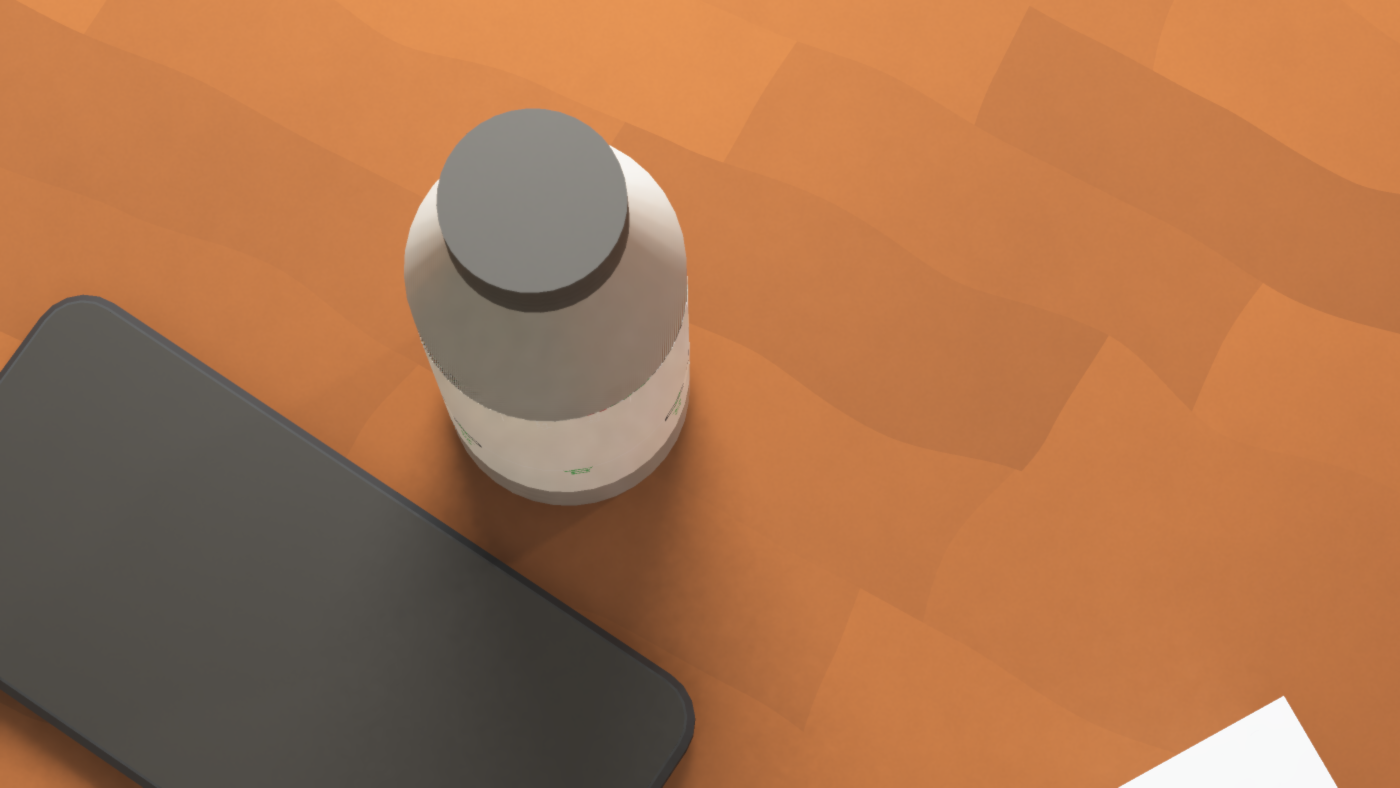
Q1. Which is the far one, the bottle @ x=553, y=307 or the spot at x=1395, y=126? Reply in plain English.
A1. Out of the bottle @ x=553, y=307 and the spot at x=1395, y=126, the one further from the camera is the spot at x=1395, y=126.

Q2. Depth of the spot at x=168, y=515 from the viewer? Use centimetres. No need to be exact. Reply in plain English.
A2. From the viewpoint of this photo, the spot at x=168, y=515 is 61 cm away.

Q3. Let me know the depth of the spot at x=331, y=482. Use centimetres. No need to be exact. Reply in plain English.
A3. In this image, the depth of the spot at x=331, y=482 is roughly 62 cm.

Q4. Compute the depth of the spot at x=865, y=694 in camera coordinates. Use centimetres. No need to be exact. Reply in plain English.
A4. The camera sees the spot at x=865, y=694 at a depth of 62 cm.

